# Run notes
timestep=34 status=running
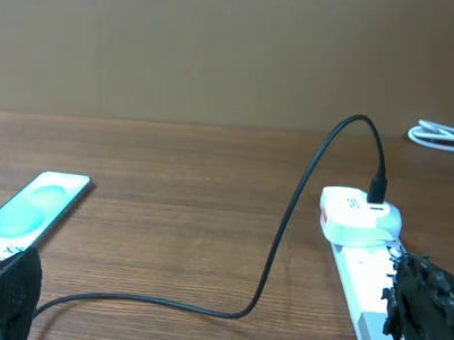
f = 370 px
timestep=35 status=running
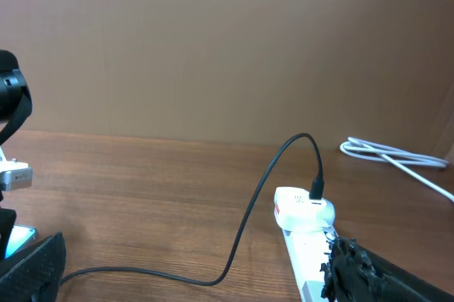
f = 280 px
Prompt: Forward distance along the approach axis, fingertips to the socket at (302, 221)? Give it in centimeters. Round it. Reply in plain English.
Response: Around 19 cm to go.

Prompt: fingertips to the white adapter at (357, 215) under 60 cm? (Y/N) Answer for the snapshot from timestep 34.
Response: Y

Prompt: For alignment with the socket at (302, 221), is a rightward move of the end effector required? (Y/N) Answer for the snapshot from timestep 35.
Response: Y

